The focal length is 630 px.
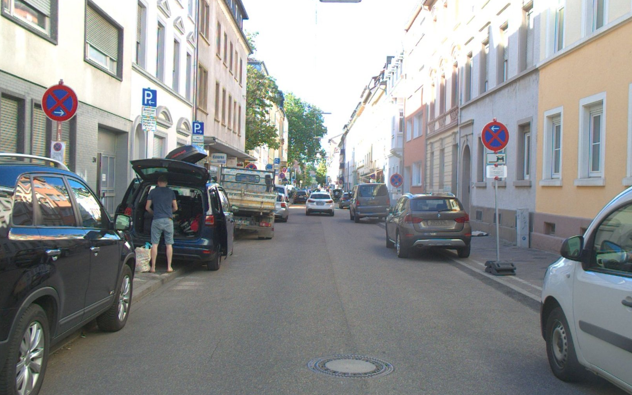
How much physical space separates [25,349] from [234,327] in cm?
309

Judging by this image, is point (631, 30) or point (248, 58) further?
point (248, 58)

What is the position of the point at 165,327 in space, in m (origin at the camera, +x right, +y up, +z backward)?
(-1.69, -1.40, -7.17)

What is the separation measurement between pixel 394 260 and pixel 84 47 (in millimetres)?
8949

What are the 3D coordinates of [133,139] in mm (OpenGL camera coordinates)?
(-5736, 1743, -19923)

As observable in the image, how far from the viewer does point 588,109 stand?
47.9ft

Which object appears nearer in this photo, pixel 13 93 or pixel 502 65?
pixel 13 93

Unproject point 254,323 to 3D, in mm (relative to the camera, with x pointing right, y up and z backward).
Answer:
(-724, -1412, -7456)

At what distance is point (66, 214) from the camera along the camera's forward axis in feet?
17.6

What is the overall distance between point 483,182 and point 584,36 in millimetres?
8888

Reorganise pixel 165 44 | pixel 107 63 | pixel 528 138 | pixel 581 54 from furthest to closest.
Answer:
pixel 165 44, pixel 528 138, pixel 107 63, pixel 581 54

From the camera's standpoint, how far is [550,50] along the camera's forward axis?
16.9m

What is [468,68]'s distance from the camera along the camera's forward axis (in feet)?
85.6

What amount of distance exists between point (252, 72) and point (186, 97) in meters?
25.8

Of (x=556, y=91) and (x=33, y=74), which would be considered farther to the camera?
(x=556, y=91)

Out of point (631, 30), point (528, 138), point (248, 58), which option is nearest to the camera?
point (631, 30)

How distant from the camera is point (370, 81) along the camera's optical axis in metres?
73.0

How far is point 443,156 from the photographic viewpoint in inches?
1230

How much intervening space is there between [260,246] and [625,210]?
1367cm

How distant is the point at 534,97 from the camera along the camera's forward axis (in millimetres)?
17945

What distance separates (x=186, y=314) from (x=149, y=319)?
1.55ft

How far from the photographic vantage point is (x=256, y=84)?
52.7 m

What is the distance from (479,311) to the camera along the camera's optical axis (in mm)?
8618
